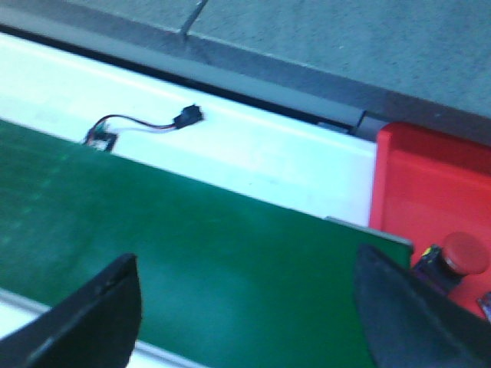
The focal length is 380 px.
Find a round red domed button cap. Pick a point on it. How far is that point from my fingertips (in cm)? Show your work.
Where the fingertips would meet: pixel (252, 278), depth ≈ 11.7 cm
Round red domed button cap: pixel (466, 254), depth ≈ 32.2 cm
Forward = object depth − fingertip depth = 32.2 − 11.7 = 20.5 cm
Right of the fingertips ≈ 18.5 cm
Down from the fingertips ≈ 3.5 cm
Distance = √(forward² + right² + down²) = √(20.5² + 18.5² + 3.5²) = 27.8 cm
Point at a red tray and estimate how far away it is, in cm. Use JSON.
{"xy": [432, 184], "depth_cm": 45.0}
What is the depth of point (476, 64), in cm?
43.5
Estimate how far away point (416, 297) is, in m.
0.082
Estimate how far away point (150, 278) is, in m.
0.298
